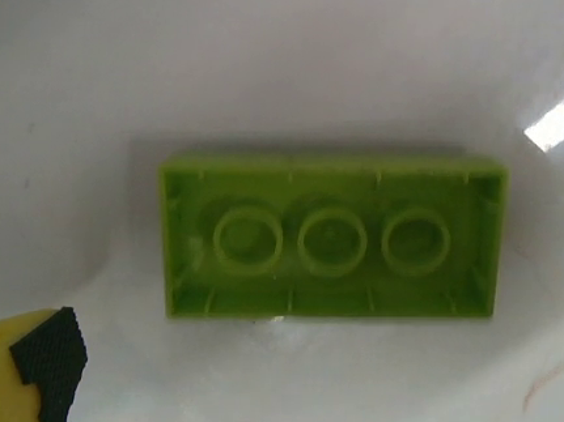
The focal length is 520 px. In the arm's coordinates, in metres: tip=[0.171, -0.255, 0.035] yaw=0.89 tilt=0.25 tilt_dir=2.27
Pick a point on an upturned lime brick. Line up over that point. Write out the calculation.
Upturned lime brick: at (333, 238)
Going straight down, the gripper lands at: (330, 313)
Gap right in the image ≈ 0.000 m
Gap up in the image ≈ 0.014 m
Image right, in the arm's axes = (cos(yaw), sin(yaw)) = (cos(0.89), sin(0.89)) = (0.629, 0.777)
Image up, in the arm's axes = (-sin(yaw), cos(yaw)) = (-0.777, 0.629)
Move = gap right · image right + gap up · image up = 0.000 · (0.629, 0.777) + 0.014 · (-0.777, 0.629) = (-0.011, 0.009) m
New position = tip + move = (0.171, -0.255) + (-0.011, 0.009) = (0.160, -0.246) m
Distance to move = √((-0.011)² + 0.009²) = 0.014 m
Lined up to begin with (within 0.02 m)? 0.014 < 0.02, so yes
